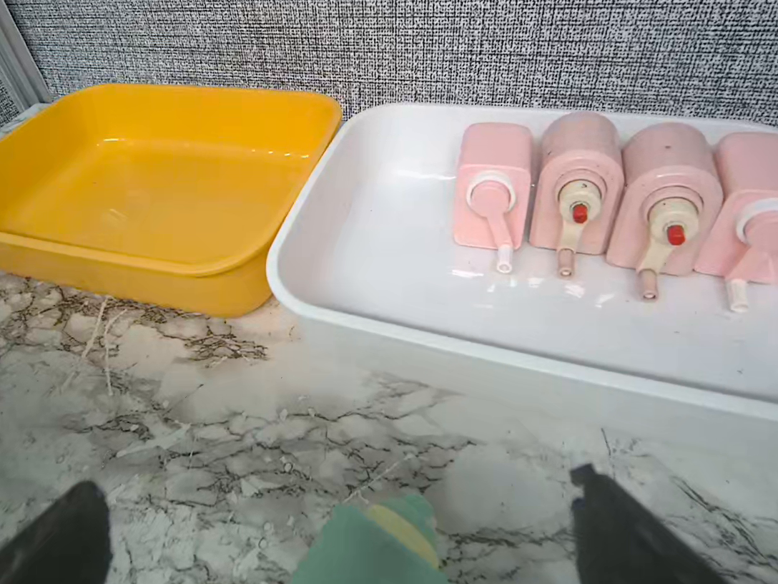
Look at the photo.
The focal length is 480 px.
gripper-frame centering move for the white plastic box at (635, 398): 14.9cm right / 8.8cm down
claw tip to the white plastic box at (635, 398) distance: 21.2cm
